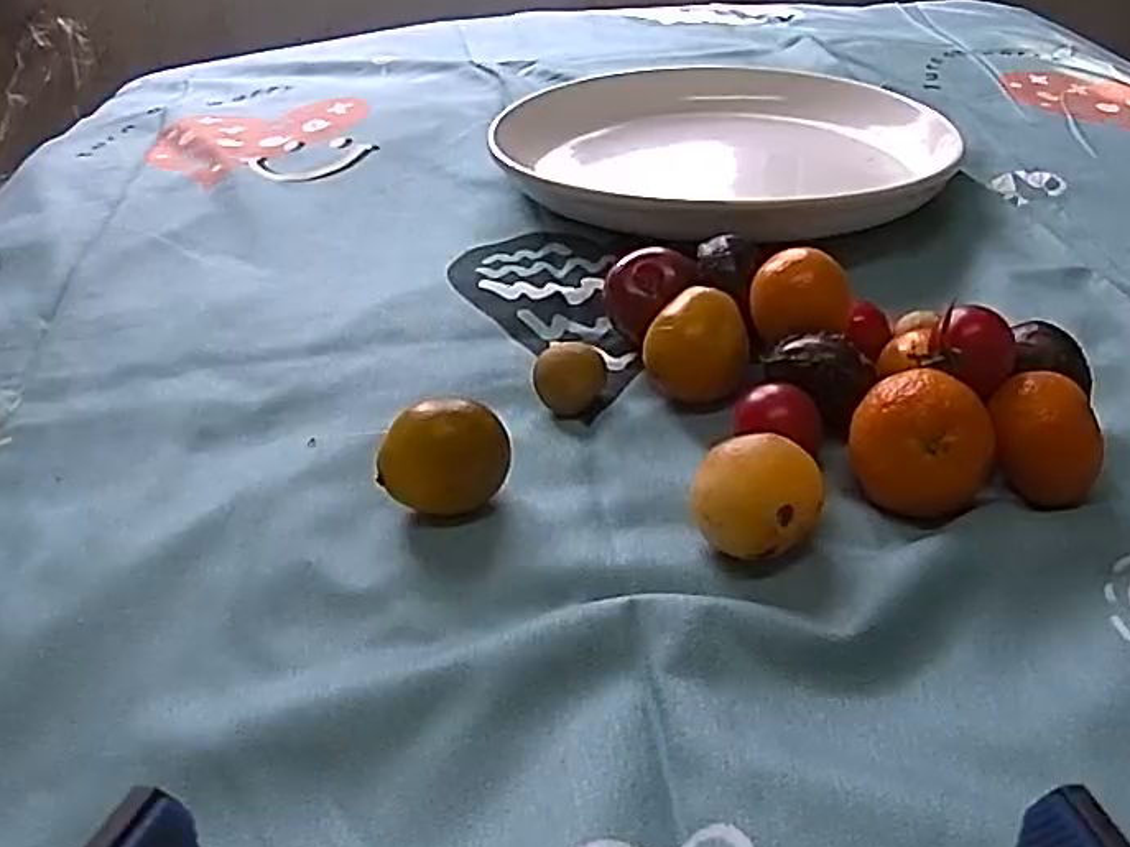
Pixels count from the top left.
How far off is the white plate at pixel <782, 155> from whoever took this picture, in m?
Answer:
0.540
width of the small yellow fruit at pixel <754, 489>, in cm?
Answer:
3.9
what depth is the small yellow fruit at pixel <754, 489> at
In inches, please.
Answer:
11.2
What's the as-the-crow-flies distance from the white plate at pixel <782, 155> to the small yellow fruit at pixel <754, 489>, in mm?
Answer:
324
